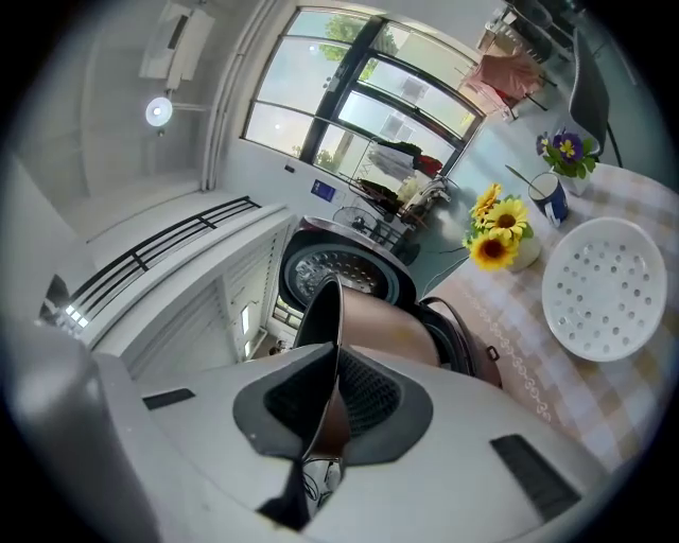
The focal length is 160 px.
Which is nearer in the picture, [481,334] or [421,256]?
[481,334]

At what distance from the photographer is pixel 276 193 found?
3.147 m

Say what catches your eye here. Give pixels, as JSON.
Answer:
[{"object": "pot", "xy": [365, 329]}, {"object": "white steamer tray", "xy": [604, 288]}]

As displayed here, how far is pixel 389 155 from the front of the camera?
208.5 centimetres

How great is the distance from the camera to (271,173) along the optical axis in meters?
2.929

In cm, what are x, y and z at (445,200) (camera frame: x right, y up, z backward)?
(165.4, 106.7, -214.7)

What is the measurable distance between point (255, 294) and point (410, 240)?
4.070m

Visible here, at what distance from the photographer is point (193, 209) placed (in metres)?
2.473

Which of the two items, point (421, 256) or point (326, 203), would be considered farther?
point (326, 203)

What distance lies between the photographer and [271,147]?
273.1cm

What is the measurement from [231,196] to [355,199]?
2.988m

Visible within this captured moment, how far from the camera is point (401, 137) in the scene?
227.2 cm

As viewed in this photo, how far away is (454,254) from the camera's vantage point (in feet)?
5.055

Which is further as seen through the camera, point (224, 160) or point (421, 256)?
point (224, 160)

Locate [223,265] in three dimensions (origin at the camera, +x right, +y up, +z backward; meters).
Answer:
(-1.501, 0.042, -1.817)

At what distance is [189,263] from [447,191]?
368.5 centimetres

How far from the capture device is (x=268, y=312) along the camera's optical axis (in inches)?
228.57

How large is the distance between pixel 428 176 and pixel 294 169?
2.523 metres
